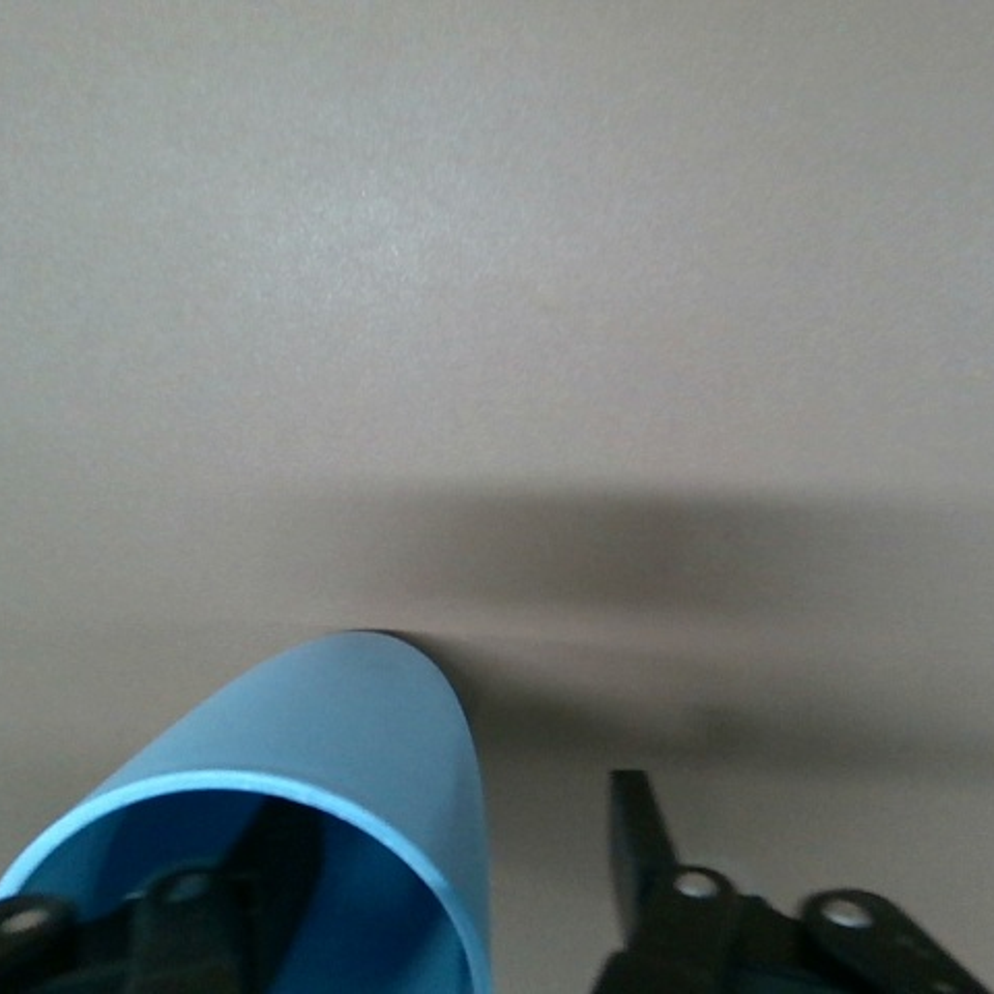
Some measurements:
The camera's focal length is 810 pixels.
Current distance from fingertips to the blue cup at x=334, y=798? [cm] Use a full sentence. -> Measured from the fingertips, the blue cup at x=334, y=798 is 5.4cm away.
